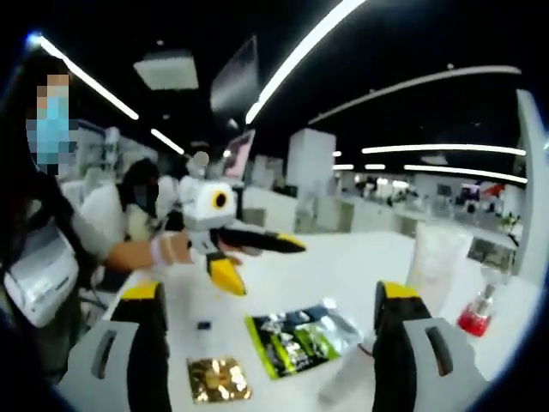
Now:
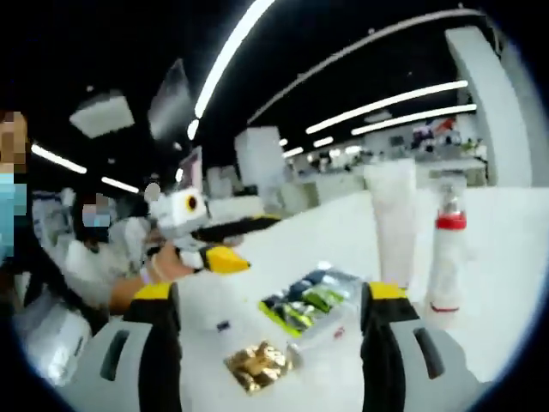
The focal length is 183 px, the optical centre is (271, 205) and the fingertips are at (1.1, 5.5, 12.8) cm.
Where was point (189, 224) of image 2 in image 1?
[211, 221]
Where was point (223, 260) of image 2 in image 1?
[224, 276]
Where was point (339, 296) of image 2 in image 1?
[329, 346]
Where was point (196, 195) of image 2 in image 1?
[228, 192]
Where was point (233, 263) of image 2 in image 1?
[232, 284]
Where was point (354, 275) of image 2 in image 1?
[355, 327]
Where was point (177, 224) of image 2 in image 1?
[198, 218]
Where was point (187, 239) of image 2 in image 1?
[203, 236]
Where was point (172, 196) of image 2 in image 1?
[203, 186]
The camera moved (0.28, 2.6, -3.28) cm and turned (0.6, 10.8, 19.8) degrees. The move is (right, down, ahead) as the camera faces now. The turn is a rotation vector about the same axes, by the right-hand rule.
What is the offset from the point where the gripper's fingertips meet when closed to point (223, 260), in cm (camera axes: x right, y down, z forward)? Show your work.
Same point in image 1: (224, 276)
Lens distortion: too large to triangulate
Depth by eye ≈ 18.2 cm
Right of the camera ≈ -5.1 cm
Down from the camera ≈ 5.8 cm
Offset = (right, down, depth) - fingertips = (-5.1, 5.8, 18.2) - (1.1, 5.5, 12.8) = (-6.2, 0.3, 5.4) cm
Between the fingers? no
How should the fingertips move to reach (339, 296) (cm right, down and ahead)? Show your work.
Same point in image 1: (329, 346)
Lens distortion: too large to triangulate
Depth by eye ≈ 23.9 cm
Right of the camera ≈ 10.2 cm
Down from the camera ≈ 13.8 cm
Offset = (right, down, depth) - fingertips = (10.2, 13.8, 23.9) - (1.1, 5.5, 12.8) = (9.1, 8.3, 11.1) cm
Between the fingers? no
